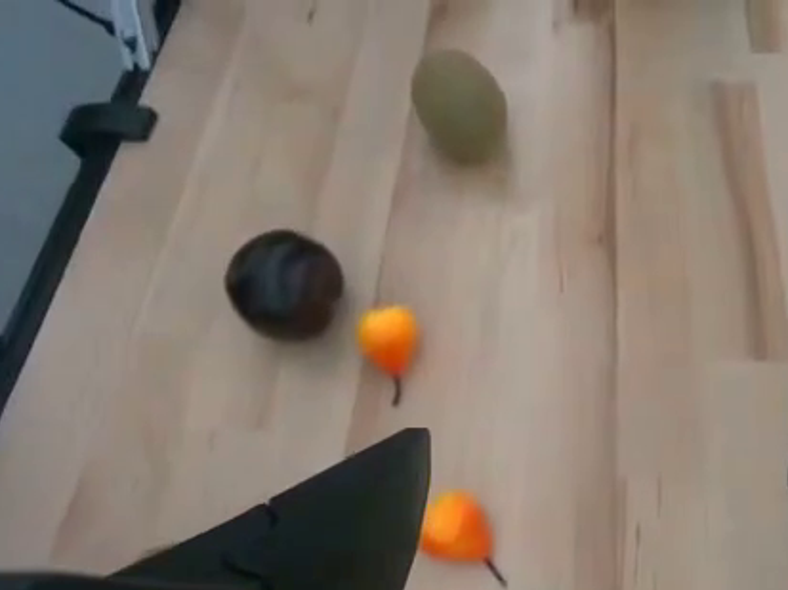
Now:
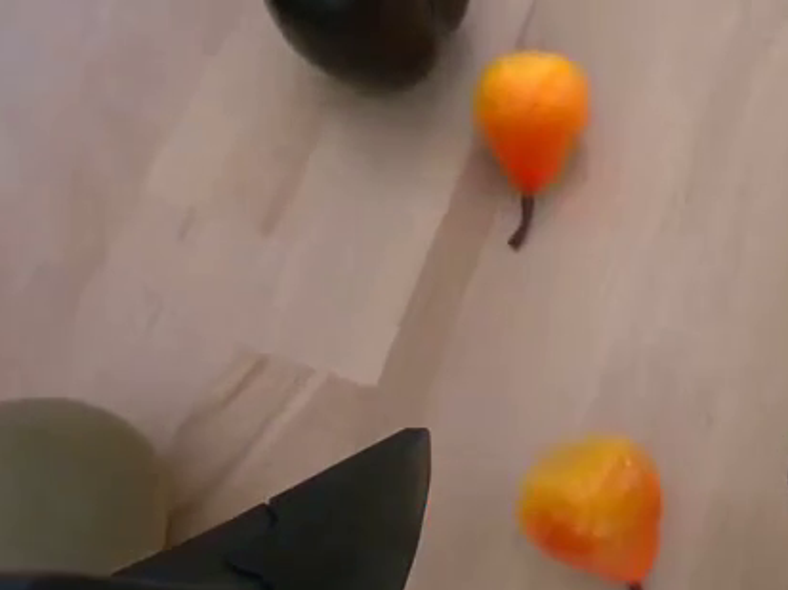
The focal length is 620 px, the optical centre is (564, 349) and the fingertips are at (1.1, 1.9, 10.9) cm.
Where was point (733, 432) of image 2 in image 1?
[525, 472]
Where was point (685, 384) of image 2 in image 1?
[496, 453]
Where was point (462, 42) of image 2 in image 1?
[344, 307]
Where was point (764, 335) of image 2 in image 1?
[533, 420]
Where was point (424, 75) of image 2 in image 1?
[328, 328]
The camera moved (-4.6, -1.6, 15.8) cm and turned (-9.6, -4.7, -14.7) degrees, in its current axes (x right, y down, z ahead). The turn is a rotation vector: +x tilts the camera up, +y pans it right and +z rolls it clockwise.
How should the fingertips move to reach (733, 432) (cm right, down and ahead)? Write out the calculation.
In image 1: (525, 472)
Lens distortion: small
Corrected for the turn = (525, 472) rotated by (9.6, 4.7, 14.7) degrees = (560, 360)
Parallax in x = 560 - 733 = -173 px
Pixels from centre = 560 - 564 = -4 px
Depth = (focal length * move right - pixels from centre * move ahead) / parallax = (620 * (-4.6) - (-4) * 15.8) / (-173) = (-2852 - (-63.2)) / (-173) = -2788.8 / (-173) = 16.1 cm
Right of the camera = (x - centre x) * depth / focal length = (733 - 564) * 16.1 / 620 = 4.4 cm
Down from the camera = (y - centre y) * depth / focal length = (432 - 349) * 16.1 / 620 = 2.2 cm
Offset = (right, down, depth) - fingertips = (4.4, 2.2, 16.1) - (1.1, 1.9, 10.9) = (3.3, 0.3, 5.2) cm
Between the fingers? no
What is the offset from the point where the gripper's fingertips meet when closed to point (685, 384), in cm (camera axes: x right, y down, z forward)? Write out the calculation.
In image 1: (496, 453)
Lens distortion: small
Corrected for the turn = (496, 453) rotated by (9.6, 4.7, 14.7) degrees = (537, 335)
Parallax in x = 537 - 685 = -148 px
Pixels from centre = 537 - 564 = -27 px
Depth = (focal length * move right - pixels from centre * move ahead) / parallax = (620 * (-4.6) - (-27) * 15.8) / (-148) = (-2852 - (-426.6)) / (-148) = -2425.4 / (-148) = 16.4 cm
Right of the camera = (x - centre x) * depth / focal length = (685 - 564) * 16.4 / 620 = 3.2 cm
Down from the camera = (y - centre y) * depth / focal length = (384 - 349) * 16.4 / 620 = 0.9 cm
Offset = (right, down, depth) - fingertips = (3.2, 0.9, 16.4) - (1.1, 1.9, 10.9) = (2.1, -1.0, 5.5) cm
Between the fingers? no
